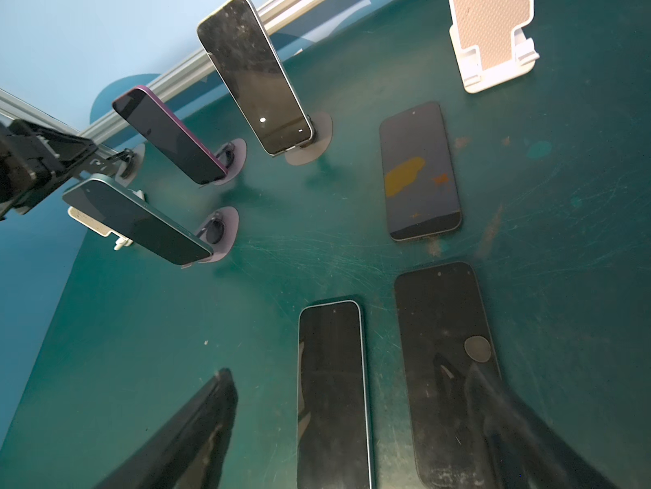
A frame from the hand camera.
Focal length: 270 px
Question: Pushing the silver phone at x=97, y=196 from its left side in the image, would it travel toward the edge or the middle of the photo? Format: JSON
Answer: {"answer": "the middle"}

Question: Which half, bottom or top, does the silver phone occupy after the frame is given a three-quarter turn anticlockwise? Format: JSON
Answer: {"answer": "top"}

